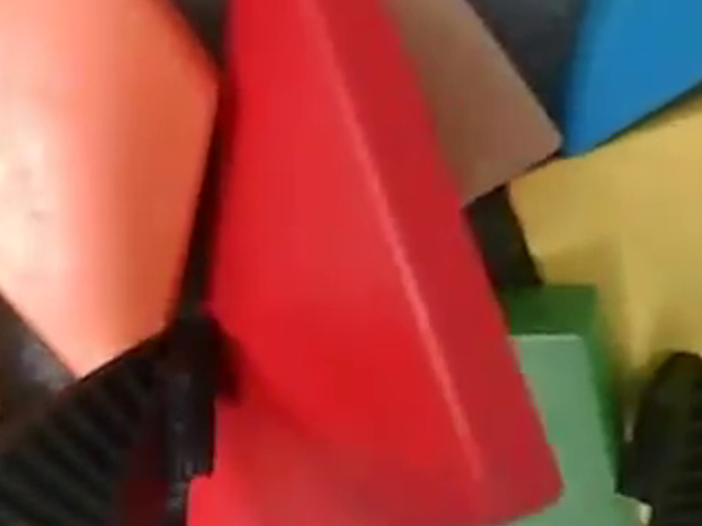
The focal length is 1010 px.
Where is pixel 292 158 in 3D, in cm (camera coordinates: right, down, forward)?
(-0.6, -1.0, 9.6)

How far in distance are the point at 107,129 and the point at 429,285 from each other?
0.04 metres

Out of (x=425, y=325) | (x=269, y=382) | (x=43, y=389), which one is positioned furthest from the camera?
(x=43, y=389)

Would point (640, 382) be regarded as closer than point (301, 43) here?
No

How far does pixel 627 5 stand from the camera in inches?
3.96

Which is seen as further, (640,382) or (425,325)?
(640,382)

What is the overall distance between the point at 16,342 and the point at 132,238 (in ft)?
0.10

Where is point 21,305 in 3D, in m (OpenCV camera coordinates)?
(-0.039, 0.005, 0.118)

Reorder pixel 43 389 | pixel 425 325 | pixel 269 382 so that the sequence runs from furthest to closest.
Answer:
1. pixel 43 389
2. pixel 269 382
3. pixel 425 325

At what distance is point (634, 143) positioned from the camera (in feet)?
0.36

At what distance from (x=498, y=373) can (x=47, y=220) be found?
5.6cm

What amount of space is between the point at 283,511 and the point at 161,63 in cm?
5.0

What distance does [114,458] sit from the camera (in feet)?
0.34

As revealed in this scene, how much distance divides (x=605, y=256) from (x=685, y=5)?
3.0 cm

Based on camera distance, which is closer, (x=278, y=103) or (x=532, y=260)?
(x=278, y=103)

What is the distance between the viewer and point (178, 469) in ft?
0.39

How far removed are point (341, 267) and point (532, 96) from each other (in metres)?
0.03

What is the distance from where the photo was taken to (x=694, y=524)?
98 mm

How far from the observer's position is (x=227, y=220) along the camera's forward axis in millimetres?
114

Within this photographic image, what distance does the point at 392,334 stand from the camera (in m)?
0.08

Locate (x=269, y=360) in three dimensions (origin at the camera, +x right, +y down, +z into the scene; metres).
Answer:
(-0.009, 0.010, 0.109)

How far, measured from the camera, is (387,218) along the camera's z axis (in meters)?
0.08

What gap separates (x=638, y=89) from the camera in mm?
106
